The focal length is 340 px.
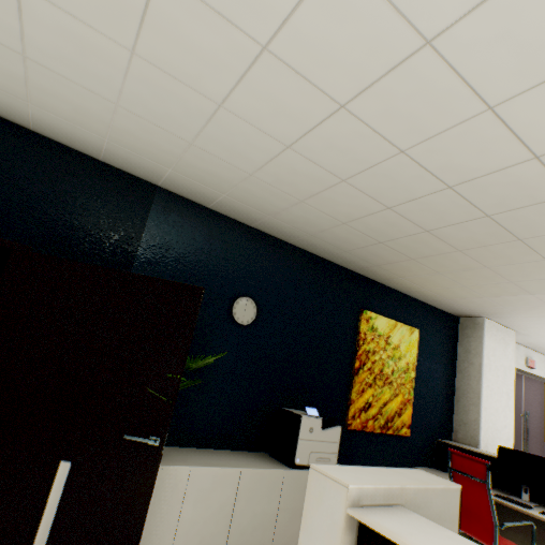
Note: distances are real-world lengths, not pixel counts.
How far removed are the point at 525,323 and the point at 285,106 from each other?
17.1 ft

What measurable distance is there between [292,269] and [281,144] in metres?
1.85

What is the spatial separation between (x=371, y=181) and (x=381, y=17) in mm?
1168

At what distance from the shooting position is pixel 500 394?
524 cm

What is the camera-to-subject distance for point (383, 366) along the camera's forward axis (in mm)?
4446

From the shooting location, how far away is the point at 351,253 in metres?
3.84

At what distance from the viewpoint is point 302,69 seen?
167cm

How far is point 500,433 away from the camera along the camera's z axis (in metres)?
5.10

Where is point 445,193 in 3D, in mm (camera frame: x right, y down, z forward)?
(1211, -550, 2406)

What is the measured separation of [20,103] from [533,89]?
304 cm

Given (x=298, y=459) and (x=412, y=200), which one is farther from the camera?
(x=298, y=459)

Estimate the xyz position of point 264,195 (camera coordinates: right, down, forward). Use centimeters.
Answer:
(-7, -66, 296)

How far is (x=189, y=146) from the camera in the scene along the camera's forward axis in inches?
97.7

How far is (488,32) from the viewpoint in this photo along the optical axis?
1.34m

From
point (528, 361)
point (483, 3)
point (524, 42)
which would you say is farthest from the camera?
point (528, 361)

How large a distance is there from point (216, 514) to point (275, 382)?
4.27ft

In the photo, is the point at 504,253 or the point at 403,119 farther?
the point at 504,253

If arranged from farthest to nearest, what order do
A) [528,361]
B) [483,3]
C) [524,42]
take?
[528,361], [524,42], [483,3]

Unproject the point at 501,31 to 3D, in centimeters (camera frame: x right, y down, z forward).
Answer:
(88, -92, 133)

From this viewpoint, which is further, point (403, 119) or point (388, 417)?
point (388, 417)

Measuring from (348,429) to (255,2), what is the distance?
4080 mm

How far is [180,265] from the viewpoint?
3.21 meters

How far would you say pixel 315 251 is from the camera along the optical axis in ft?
13.1
